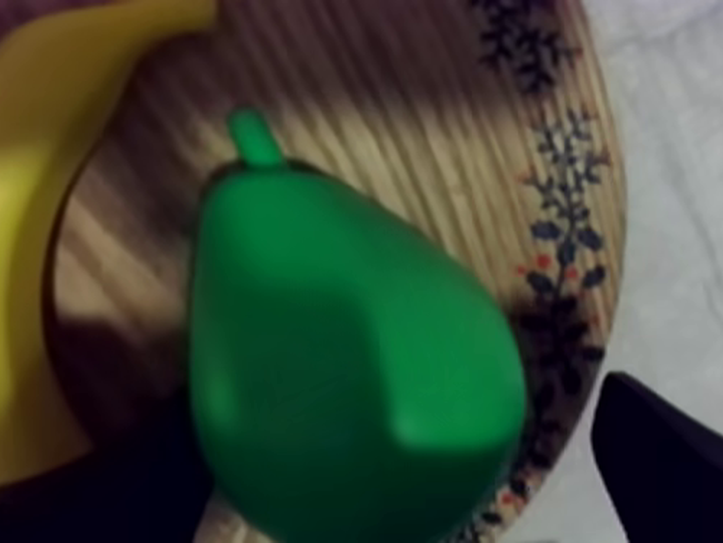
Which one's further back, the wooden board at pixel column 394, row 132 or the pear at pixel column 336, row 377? the wooden board
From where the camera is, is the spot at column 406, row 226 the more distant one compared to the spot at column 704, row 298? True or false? false
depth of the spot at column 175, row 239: 13.5 cm
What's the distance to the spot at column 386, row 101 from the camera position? 13.0 cm
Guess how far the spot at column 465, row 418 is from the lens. 9.4 cm
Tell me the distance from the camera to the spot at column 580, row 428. 17.5 cm
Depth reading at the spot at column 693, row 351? 17.6 cm
